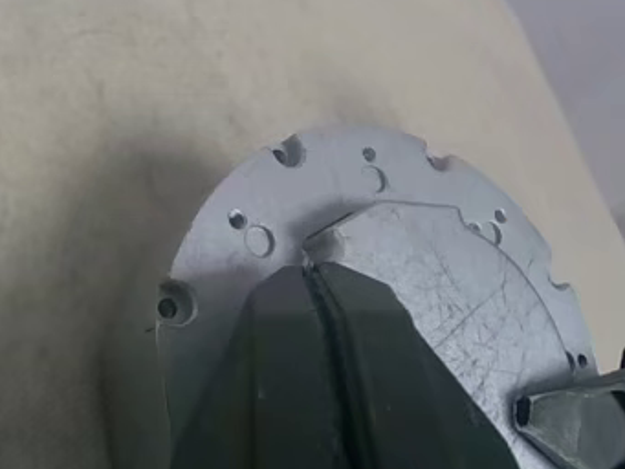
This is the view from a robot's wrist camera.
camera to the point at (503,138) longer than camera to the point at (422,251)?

Yes

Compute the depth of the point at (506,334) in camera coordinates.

Approx. 12.5 centimeters

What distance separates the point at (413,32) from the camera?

Approx. 30.4 centimeters

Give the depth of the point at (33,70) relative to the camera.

Approx. 11.4 centimeters

